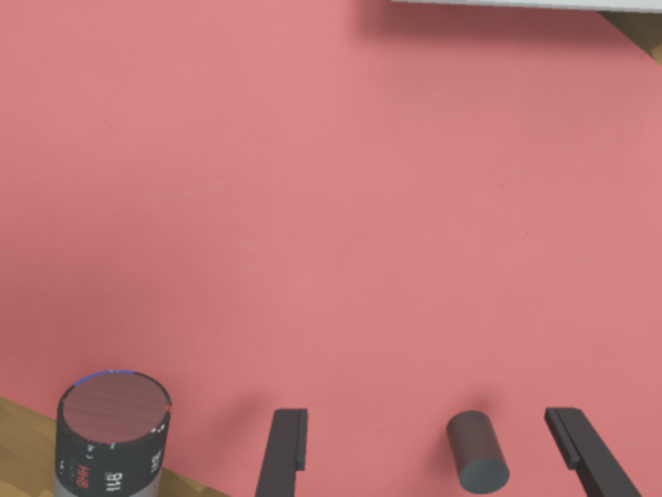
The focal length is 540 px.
distance from camera to the cap at (x=476, y=453)? Round it.
Roughly 17 centimetres
How far into the scene is the battery at (x=111, y=436), counting from the camera? Round it.
Roughly 16 centimetres
Do you think the surface at (x=341, y=3) or the surface at (x=356, y=416) is closer to the camera?
The surface at (x=341, y=3)
The surface at (x=479, y=80) and the surface at (x=429, y=377): how much farther off is the second one? Round it.
Roughly 4 centimetres
I want to know how far the surface at (x=254, y=52) is from the camera. Round it.
Roughly 14 centimetres
Give me the range from the camera to the surface at (x=592, y=192). Round it.
Roughly 15 centimetres
What's the range from the camera to the surface at (x=235, y=233)? Round it.
Roughly 16 centimetres
How far would I have to move to get from the battery at (x=111, y=436) to the cap at (x=476, y=453) in a straight line? Round it.
Roughly 11 centimetres
